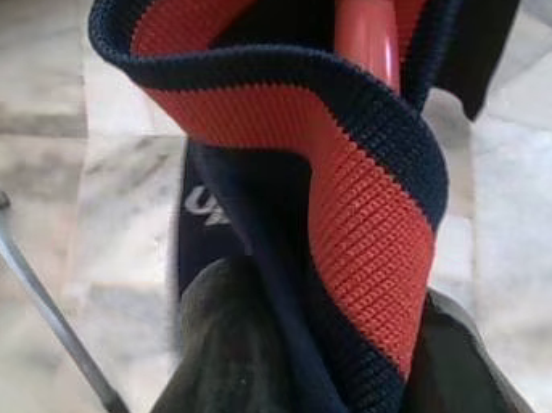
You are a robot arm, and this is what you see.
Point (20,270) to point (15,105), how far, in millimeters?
521 mm
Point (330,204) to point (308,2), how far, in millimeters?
34 mm
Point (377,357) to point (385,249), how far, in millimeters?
10 mm
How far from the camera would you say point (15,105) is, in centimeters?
114.2 cm
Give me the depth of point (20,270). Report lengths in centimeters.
71.9 cm
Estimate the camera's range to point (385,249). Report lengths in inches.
2.4 in
